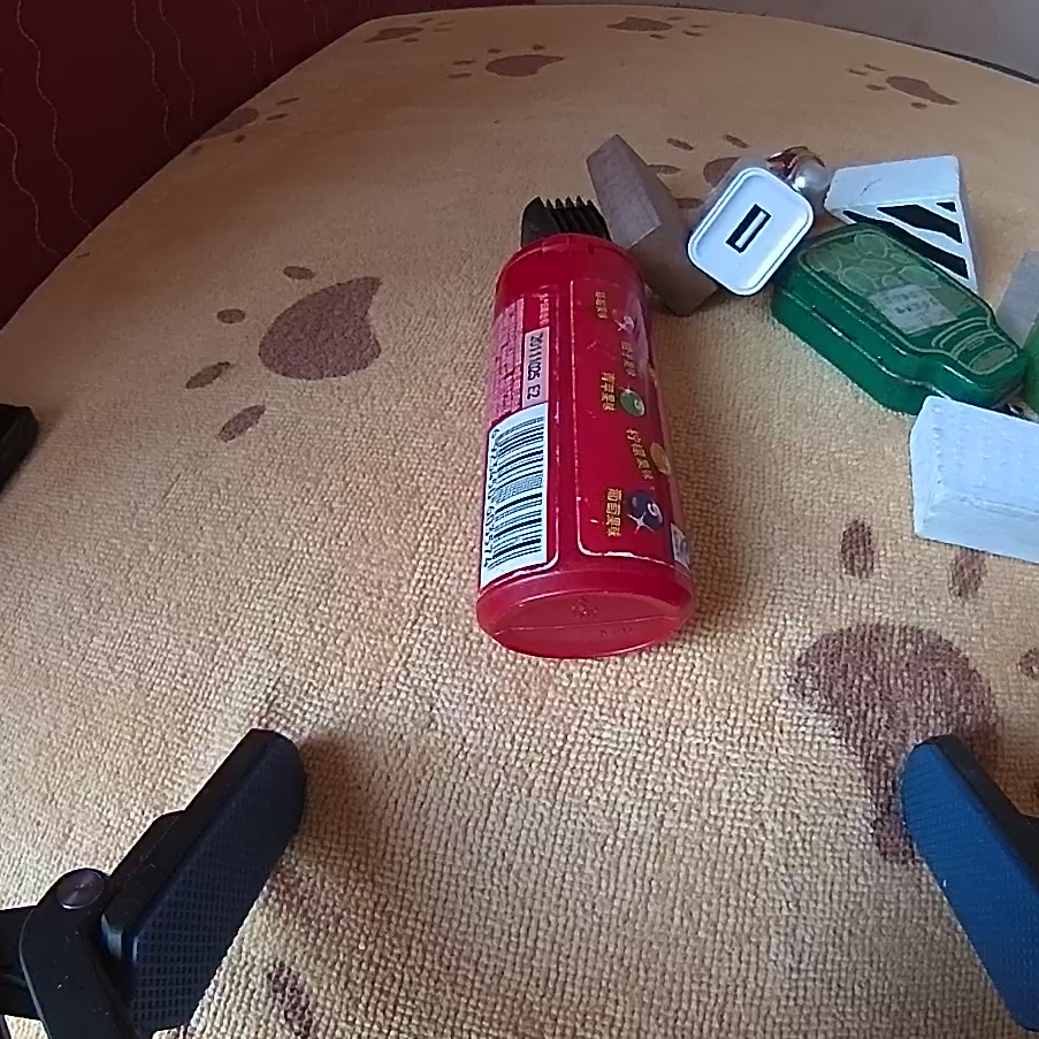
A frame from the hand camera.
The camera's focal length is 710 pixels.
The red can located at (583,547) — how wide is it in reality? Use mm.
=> 31 mm
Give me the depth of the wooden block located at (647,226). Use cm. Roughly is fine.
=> 16 cm
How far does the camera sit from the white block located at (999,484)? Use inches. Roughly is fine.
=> 5 in
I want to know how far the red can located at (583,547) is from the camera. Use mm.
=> 105 mm
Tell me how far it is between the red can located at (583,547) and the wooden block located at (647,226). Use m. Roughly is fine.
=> 0.09 m
